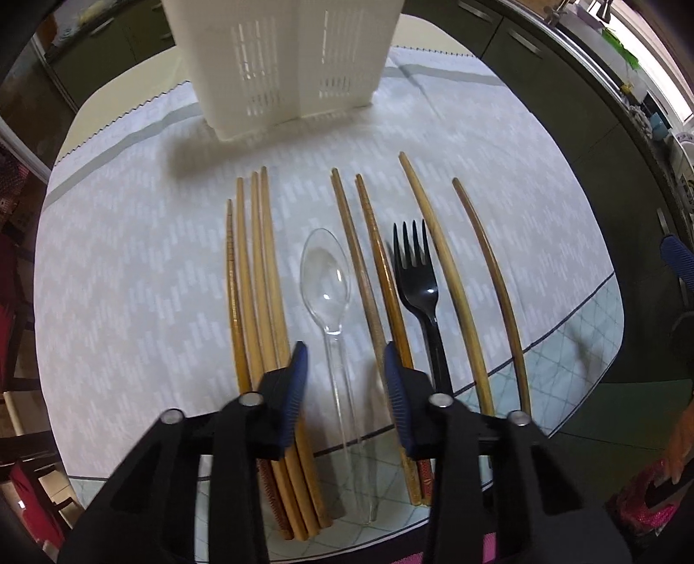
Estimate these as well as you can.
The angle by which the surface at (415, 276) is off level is 1°.
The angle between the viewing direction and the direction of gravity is 14°.
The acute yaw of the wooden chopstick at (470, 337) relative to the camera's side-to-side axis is 73°.
